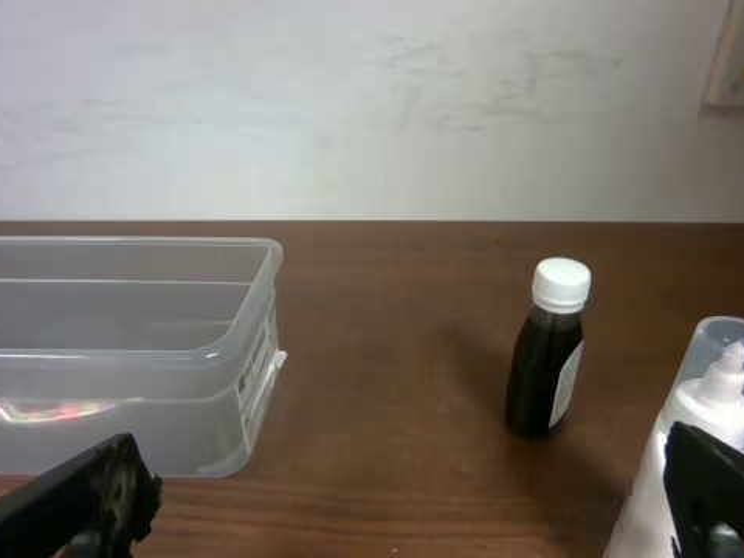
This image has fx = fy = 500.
The real width of the dark cylindrical bottle at (551, 335) is roughly 0.037 meters.
